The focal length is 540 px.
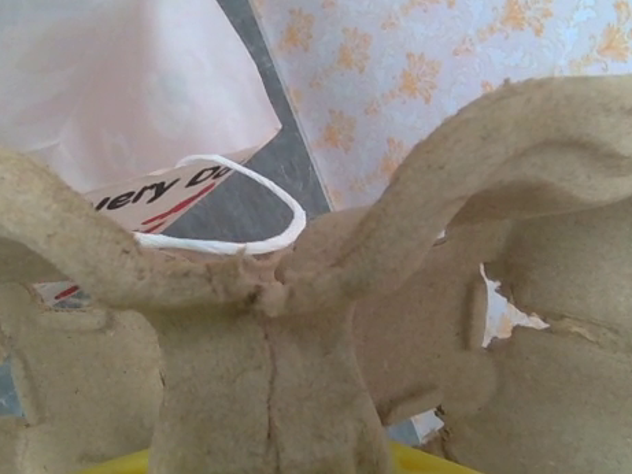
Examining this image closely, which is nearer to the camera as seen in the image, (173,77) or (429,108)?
(173,77)

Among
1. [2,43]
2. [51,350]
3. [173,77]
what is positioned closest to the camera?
[51,350]

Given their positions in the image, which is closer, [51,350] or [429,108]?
[51,350]

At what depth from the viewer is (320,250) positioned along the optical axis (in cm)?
6.7

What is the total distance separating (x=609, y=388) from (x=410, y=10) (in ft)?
1.819

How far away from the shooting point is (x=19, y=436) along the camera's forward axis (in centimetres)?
11.1

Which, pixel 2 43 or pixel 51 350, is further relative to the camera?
pixel 2 43

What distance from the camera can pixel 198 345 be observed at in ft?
0.202

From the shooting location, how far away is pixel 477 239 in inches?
4.43

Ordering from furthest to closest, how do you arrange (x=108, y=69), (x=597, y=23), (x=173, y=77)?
(x=597, y=23), (x=108, y=69), (x=173, y=77)

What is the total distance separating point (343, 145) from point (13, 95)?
43.4 cm

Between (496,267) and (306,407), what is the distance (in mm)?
71

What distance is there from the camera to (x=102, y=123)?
34.7cm

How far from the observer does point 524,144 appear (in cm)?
6.6

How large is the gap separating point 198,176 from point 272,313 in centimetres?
20.1

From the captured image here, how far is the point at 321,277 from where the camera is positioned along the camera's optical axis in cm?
6.2

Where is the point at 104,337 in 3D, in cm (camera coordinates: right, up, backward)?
(-4.3, -2.0, -10.5)

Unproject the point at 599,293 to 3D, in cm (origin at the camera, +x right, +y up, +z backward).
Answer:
(5.6, -1.1, -10.9)

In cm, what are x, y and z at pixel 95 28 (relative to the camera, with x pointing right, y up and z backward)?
(-12.1, 11.4, -28.8)

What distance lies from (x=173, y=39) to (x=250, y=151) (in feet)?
0.275

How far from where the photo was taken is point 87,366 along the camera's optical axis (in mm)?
107

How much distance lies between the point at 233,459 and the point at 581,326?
8.4cm

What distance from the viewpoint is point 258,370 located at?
6.1cm
